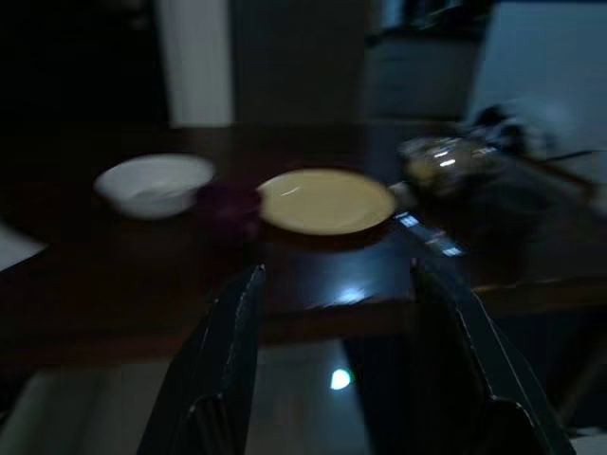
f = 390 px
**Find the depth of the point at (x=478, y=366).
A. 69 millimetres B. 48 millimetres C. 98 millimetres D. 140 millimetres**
A

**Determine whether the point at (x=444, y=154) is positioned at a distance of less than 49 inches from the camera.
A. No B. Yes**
B

